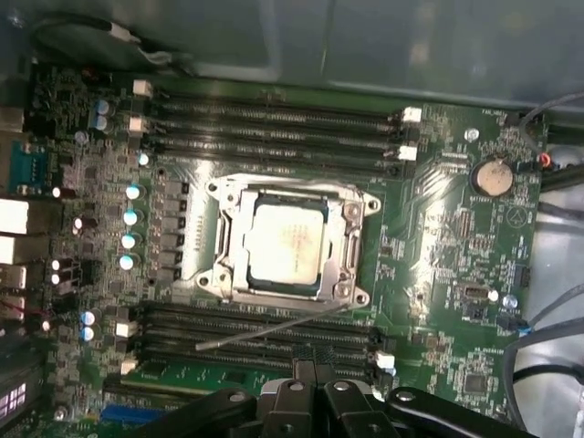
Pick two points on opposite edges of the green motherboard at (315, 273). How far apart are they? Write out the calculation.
Actual span ~ 29.0 cm
Edge pixels: (51, 252), (526, 291)
Span in pixels = sqrt((526 - 51)**2 + (291 - 252)**2) = 477 px
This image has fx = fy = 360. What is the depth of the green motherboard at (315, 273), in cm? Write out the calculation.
Depth = focal length * actual span / span in pixels = 360 * 29.0 / 477 = 21.9 cm
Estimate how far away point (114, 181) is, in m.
0.218
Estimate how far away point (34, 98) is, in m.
0.214
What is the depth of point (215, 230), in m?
0.217
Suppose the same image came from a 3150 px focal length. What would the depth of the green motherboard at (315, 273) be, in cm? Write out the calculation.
Depth = focal length * actual span / span in pixels = 3150 * 29.0 / 477 = 191.5 cm
